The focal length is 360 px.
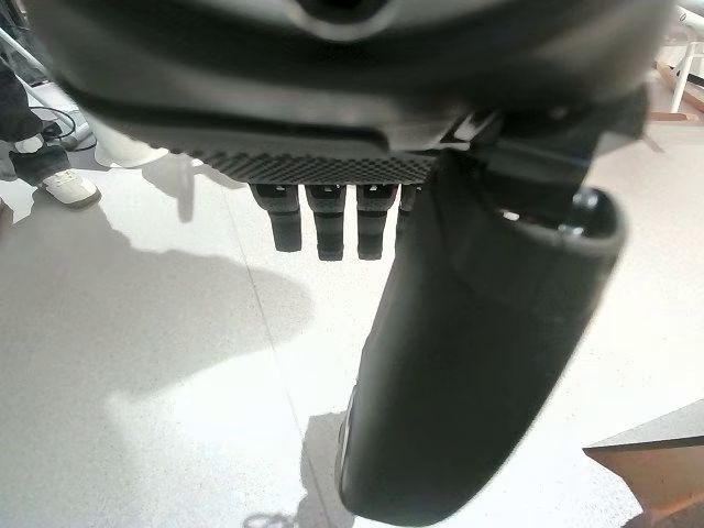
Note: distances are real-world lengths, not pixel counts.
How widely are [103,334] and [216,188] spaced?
18.76 inches

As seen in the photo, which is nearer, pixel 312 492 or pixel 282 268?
pixel 312 492

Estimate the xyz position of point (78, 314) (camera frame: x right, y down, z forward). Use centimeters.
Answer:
(-62.1, 11.9, 77.9)

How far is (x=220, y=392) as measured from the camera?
25.43 inches

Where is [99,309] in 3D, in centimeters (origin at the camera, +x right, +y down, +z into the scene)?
(-57.6, 10.9, 78.2)

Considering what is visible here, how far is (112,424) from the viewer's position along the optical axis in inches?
24.40

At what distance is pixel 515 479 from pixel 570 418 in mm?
141

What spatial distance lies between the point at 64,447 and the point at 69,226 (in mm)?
625

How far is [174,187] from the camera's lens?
104.4cm

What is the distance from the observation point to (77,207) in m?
1.018

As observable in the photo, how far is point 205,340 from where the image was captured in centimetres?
71.5

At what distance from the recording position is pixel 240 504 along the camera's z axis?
1.765 feet

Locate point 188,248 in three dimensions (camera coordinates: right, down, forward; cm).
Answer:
(-42.8, -3.0, 88.3)

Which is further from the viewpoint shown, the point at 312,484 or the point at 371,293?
the point at 371,293

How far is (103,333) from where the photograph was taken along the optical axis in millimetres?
741

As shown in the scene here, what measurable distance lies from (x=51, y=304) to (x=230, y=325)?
439 mm

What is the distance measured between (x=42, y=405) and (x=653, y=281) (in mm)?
1223

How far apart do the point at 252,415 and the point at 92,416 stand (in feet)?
0.955

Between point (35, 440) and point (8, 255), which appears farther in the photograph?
point (8, 255)

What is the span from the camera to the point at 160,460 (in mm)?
579

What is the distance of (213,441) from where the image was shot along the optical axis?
0.594 m
